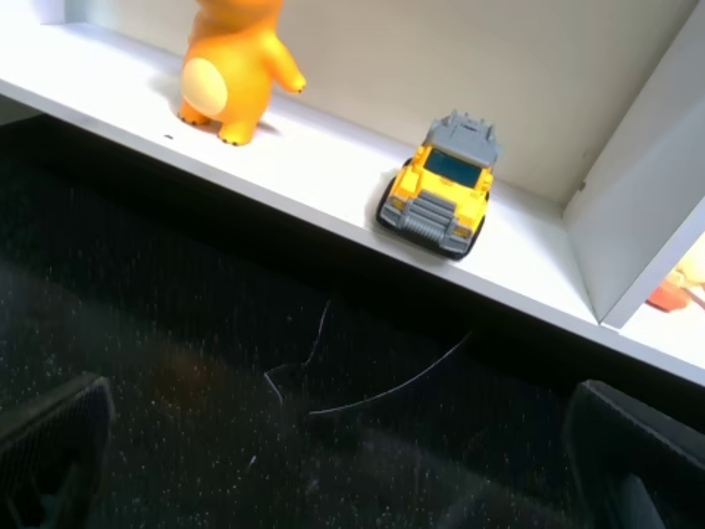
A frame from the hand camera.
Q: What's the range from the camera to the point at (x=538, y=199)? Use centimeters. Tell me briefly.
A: From where the picture was taken, the point at (x=538, y=199) is about 46.6cm away.
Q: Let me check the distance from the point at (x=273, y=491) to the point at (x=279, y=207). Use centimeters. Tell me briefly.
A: Going straight from the point at (x=273, y=491) to the point at (x=279, y=207) covers 17.1cm.
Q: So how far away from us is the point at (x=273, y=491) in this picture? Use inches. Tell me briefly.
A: From where the picture was taken, the point at (x=273, y=491) is about 9.6in away.
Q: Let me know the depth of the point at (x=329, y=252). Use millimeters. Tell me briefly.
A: The distance between the lens and the point at (x=329, y=252) is 450mm.
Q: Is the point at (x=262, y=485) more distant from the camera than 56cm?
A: no
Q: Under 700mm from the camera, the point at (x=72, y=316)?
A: yes
